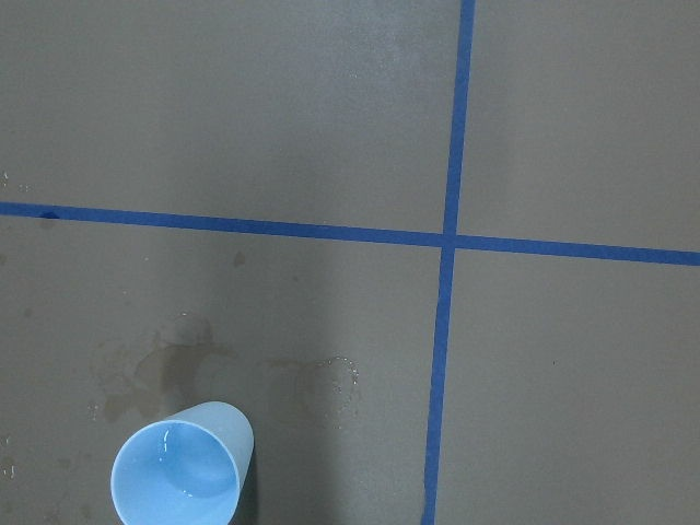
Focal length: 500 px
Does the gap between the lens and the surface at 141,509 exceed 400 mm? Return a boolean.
false

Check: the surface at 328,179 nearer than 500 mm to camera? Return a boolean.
true

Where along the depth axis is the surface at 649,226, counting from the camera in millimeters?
Its depth is about 370 mm.

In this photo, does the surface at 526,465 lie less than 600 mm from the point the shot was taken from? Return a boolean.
true

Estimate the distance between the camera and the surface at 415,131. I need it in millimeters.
The camera is 377 mm from the surface at 415,131.

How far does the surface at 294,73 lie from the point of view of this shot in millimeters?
About 381 mm.

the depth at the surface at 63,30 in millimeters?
Depth: 389 mm.

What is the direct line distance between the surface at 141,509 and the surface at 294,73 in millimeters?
Around 317 mm.

